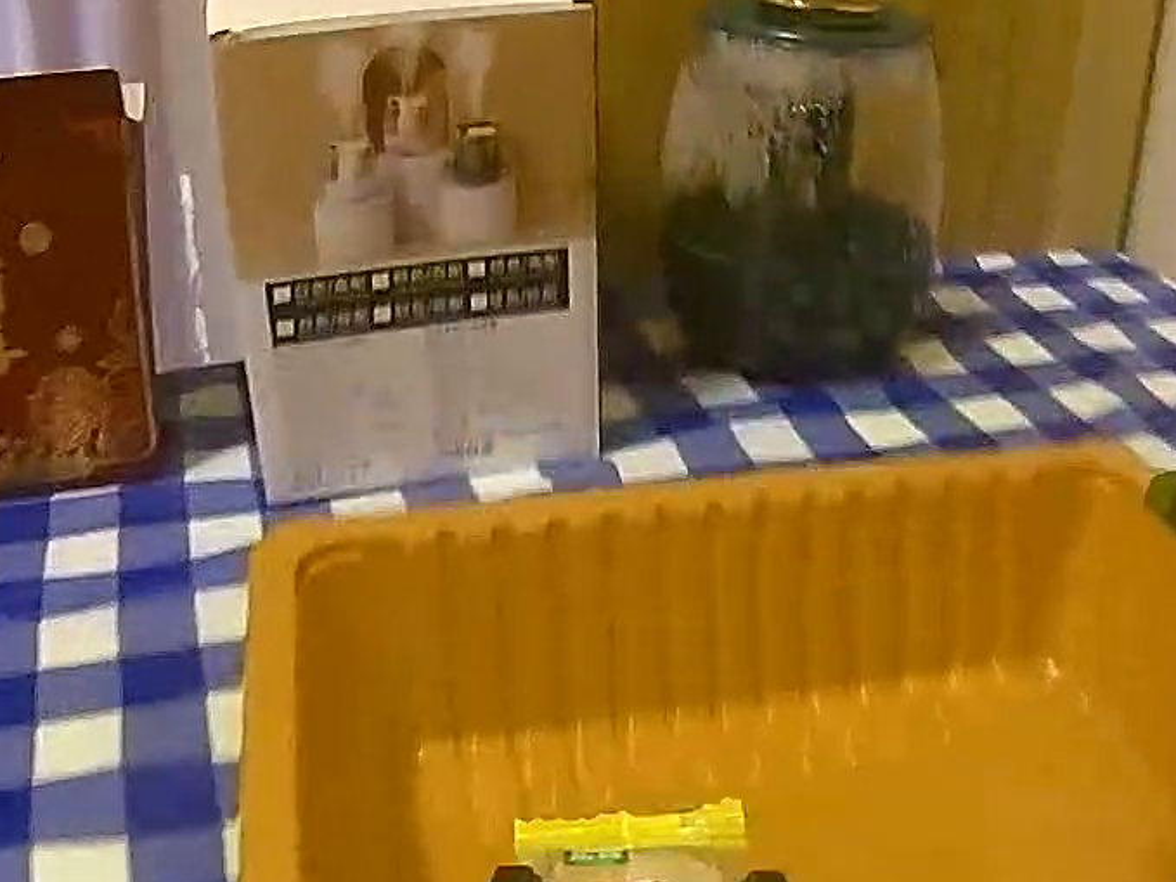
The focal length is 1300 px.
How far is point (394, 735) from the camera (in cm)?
36.2
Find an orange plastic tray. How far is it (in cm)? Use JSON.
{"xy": [982, 702], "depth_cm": 39.3}
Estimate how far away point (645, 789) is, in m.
0.362
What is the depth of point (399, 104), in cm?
40.9
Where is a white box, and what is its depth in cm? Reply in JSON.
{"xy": [404, 116], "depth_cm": 41.2}
